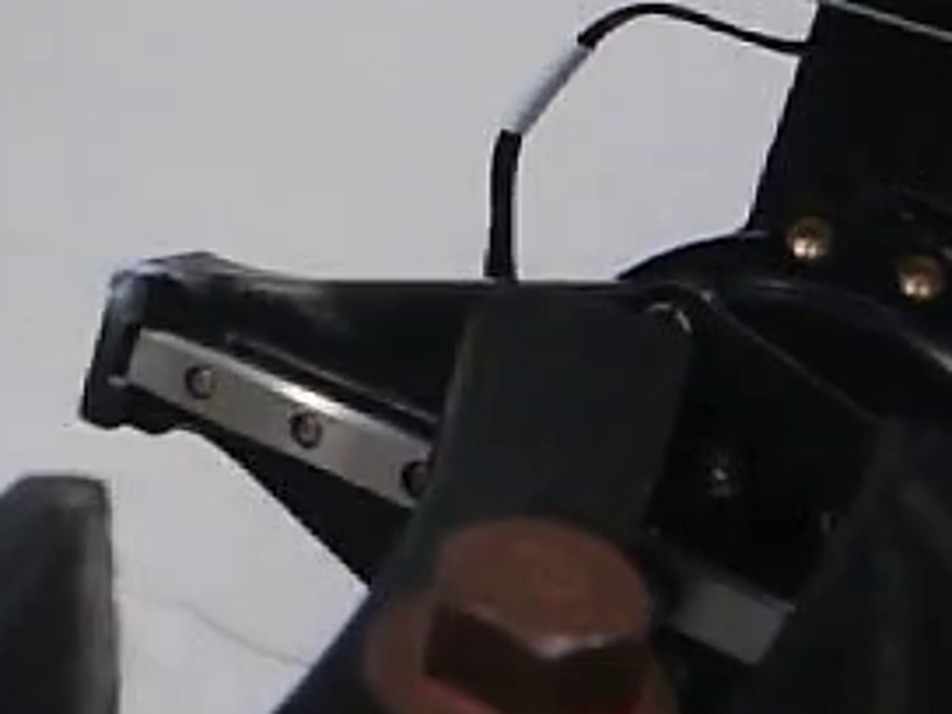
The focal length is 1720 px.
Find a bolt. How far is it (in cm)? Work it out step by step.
Location: (537, 635)
Edges: (428, 626), (649, 626)
Size in the image = 649 - 428 = 221 px
Real size ≈ 1.5 cm
Distance = focal length · real size / size in the image = 1720 · 1.5 / 221 = 11.7 cm
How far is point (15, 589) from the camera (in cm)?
9.8
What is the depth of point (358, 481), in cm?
19.4
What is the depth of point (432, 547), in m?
0.13
